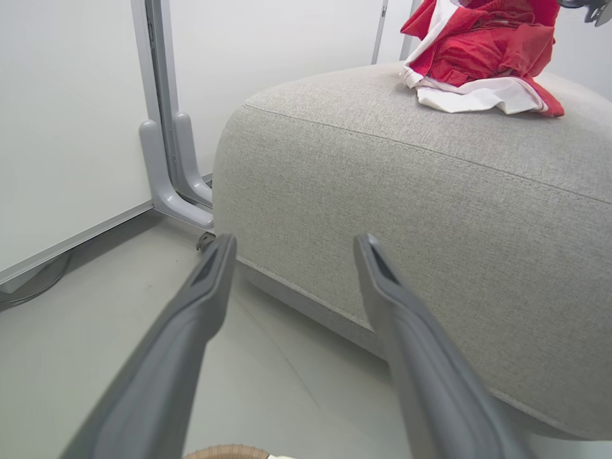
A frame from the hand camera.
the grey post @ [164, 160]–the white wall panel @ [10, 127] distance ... 25.8 cm.
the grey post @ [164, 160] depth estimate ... 62.6 cm.
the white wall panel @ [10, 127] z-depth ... 39.0 cm.
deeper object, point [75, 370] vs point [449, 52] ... Point [75, 370].
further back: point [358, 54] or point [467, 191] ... Point [358, 54].
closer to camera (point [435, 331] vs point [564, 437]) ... Point [435, 331].
